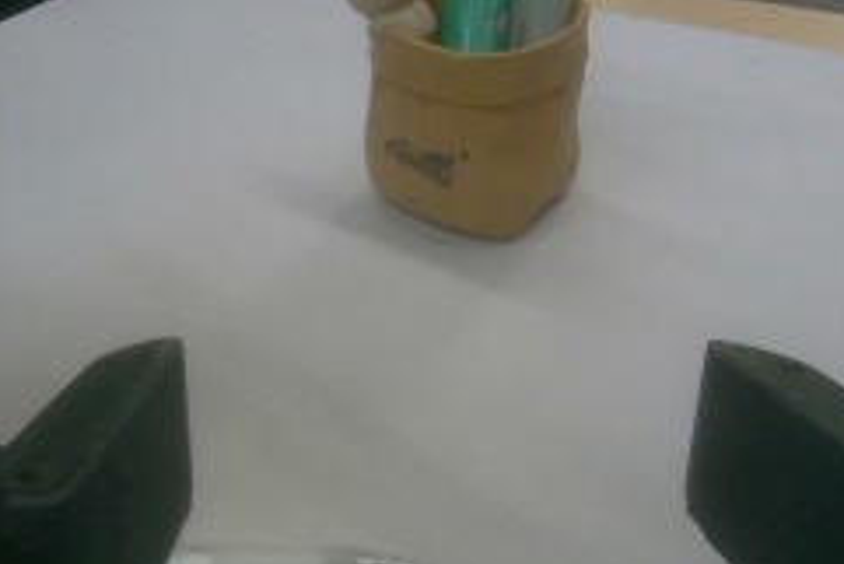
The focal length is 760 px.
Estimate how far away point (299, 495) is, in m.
0.224
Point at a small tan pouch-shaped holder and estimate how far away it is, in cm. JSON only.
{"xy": [471, 113], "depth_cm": 26.2}
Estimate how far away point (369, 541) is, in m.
0.211
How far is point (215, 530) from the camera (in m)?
0.219
